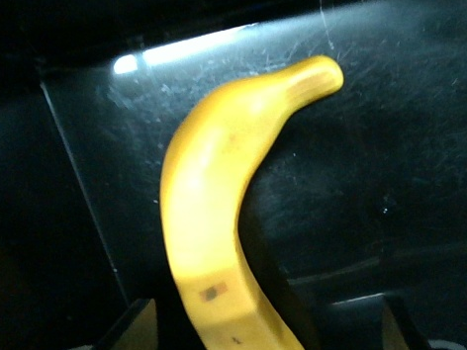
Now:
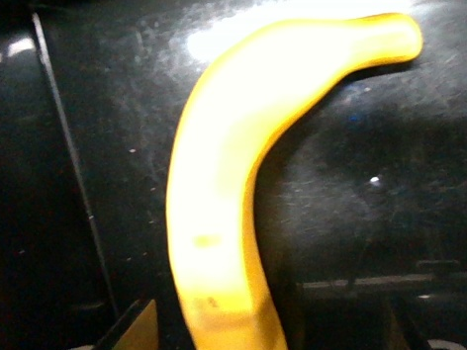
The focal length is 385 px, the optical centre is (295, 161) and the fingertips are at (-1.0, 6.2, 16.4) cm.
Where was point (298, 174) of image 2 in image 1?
[277, 188]
